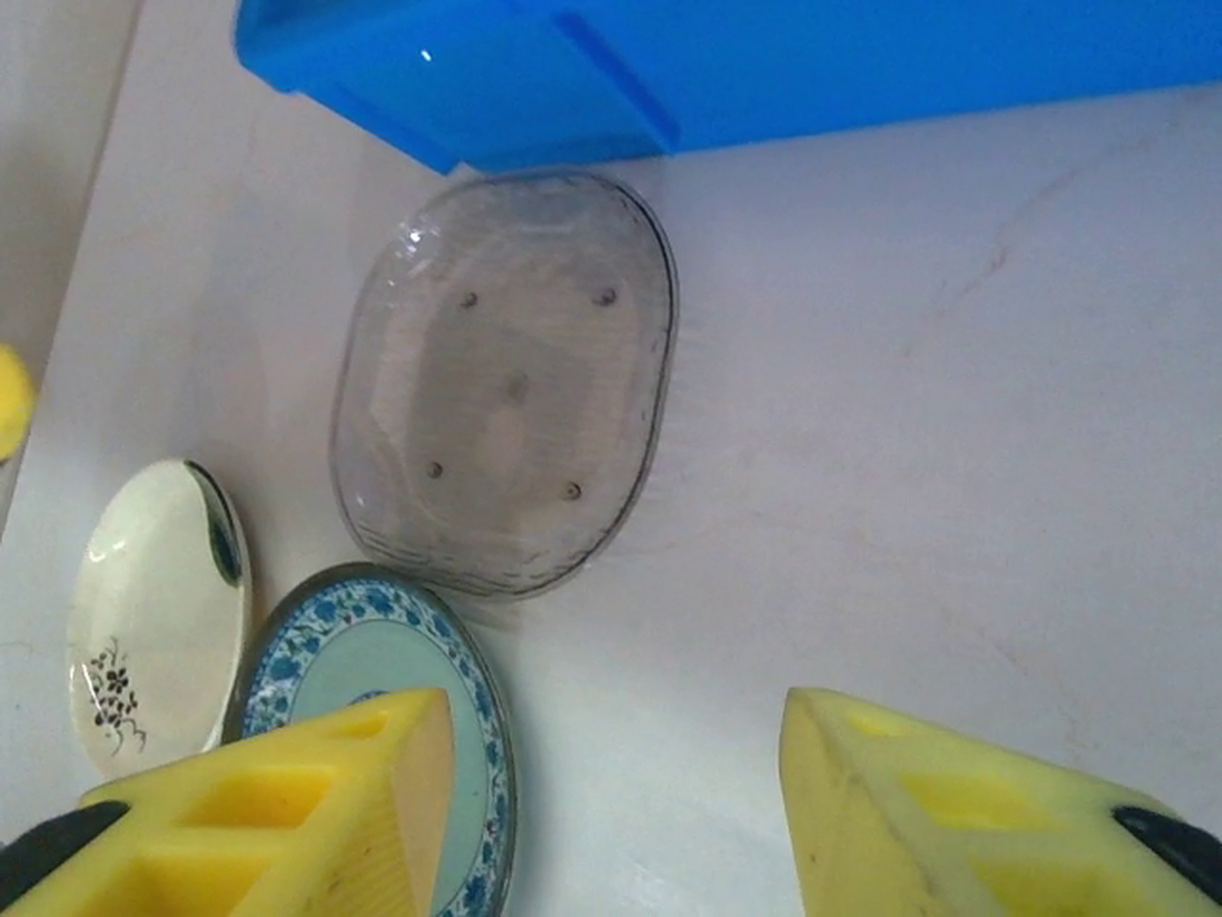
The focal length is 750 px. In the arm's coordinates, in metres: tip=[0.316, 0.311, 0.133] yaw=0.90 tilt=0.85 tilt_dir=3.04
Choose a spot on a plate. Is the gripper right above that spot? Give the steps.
Plate: pixel (358, 631)
Going straight down, the gripper lands at: (856, 676)
Offset right in the picture ≈ -0.181 m
Offset up in the picture ≈ 0.011 m
Picture right, in the arm's axes = (cos(yaw), sin(yaw)) = (cos(0.90), sin(0.90)) = (0.622, 0.783)
Picture up, in the arm's axes = (-sin(yaw), cos(yaw)) = (-0.783, 0.622)
Move = offset right * picture right + offset up * picture up = -0.181 * (0.622, 0.783) + 0.011 * (-0.783, 0.622) = (-0.121, -0.135) m
Goal = tip + move = (0.316, 0.311) + (-0.121, -0.135) = (0.195, 0.176) m
Distance to move = sqrt((-0.121)^2 + (-0.135)^2) = 0.181 m
Lined up (within 0.02 m)? 0.181 >= 0.02, so no
